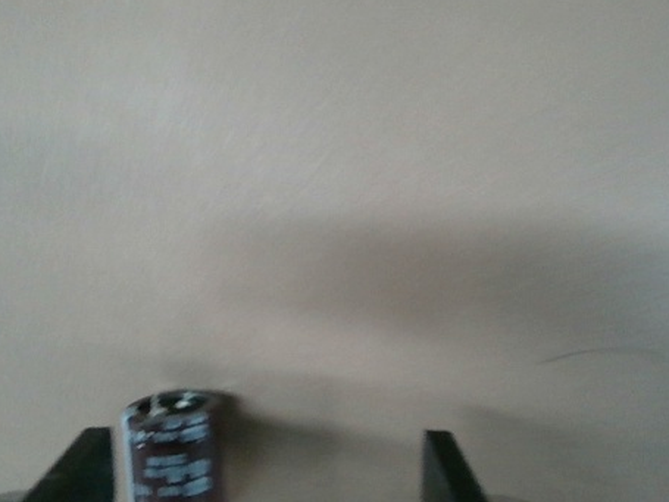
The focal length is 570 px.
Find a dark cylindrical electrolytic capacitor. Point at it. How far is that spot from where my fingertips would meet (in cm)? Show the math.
Where the fingertips would meet: pixel (267, 464), depth ≈ 16.4 cm
Dark cylindrical electrolytic capacitor: pixel (169, 427), depth ≈ 16.7 cm
Forward = object depth - fingertip depth = 16.7 - 16.4 = 0.3 cm
Right of the fingertips ≈ -2.9 cm
Down from the fingertips ≈ -1.0 cm
Straight-line distance = sqrt(forward^2 + right^2 + down^2) = sqrt(0.3^2 + (-2.9)^2 + (-1.0)^2) = 3.1 cm
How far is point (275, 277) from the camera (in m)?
0.187
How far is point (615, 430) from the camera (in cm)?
17.6
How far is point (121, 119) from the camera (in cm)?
18.9
